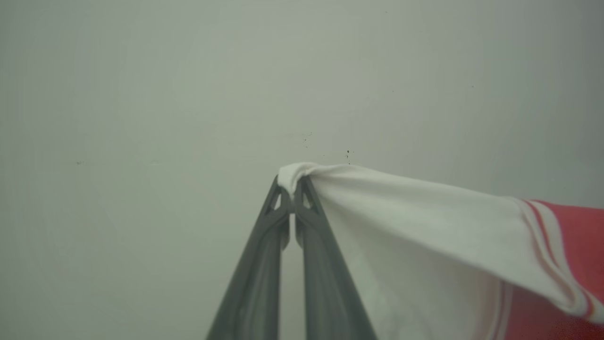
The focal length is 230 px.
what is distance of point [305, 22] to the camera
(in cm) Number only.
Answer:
45.8
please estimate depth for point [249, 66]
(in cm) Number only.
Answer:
44.2
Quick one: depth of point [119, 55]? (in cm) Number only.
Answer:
40.1
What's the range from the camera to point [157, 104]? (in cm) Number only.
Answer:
41.8
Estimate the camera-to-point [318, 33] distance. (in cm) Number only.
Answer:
46.4
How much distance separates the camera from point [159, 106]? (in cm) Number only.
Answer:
41.9
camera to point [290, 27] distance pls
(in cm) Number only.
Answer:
45.3
